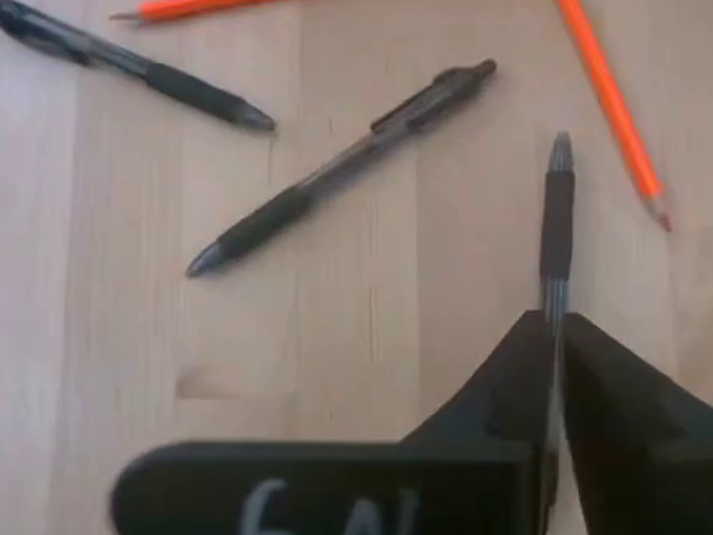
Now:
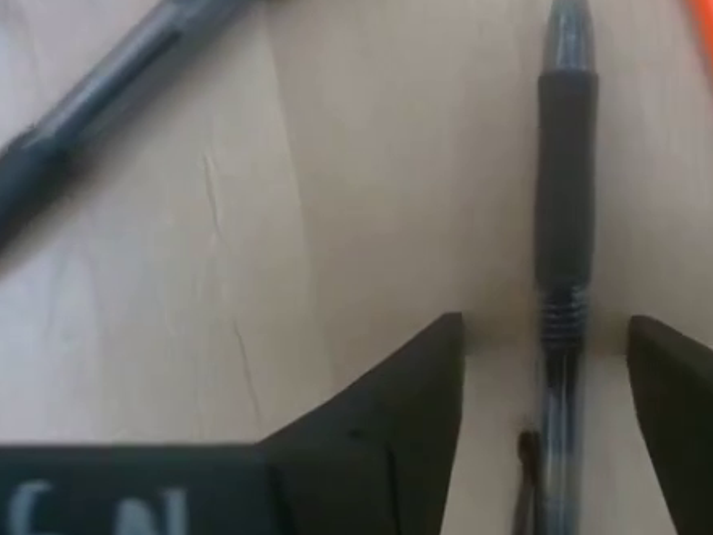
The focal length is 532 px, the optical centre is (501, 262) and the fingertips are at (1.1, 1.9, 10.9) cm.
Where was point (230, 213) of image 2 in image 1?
[381, 240]
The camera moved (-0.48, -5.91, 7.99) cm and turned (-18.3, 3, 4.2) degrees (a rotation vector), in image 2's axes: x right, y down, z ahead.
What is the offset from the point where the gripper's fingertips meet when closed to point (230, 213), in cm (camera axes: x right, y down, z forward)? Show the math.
In image 1: (381, 240)
Lens distortion: small
Without the rotation = (381, 240) rotated by (18.3, -3, -4.2) degrees = (334, 71)
Shift in y = 71 - 213 = -142 px
Pixels from centre = 71 - 262 = -191 px
Depth = (focal length × move down - pixels from centre × move ahead) / shift = (532 × (-5.91) - (-191) × 7.99) / (-142) = (-3144.12 - (-1526.09)) / (-142) = -1618.03 / (-142) = 11.4 cm
Right of the camera = (x - centre x) × depth / focal length = (230 - 501) × 11.4 / 532 = -5.8 cm
Down from the camera = (y - centre y) × depth / focal length = (213 - 262) × 11.4 / 532 = -1.1 cm
From the fingertips = (right, down, depth) - fingertips = (-5.8, -1.1, 11.4) - (1.1, 1.9, 10.9) = (-6.9, -3.0, 0.5) cm
Between the fingers? no
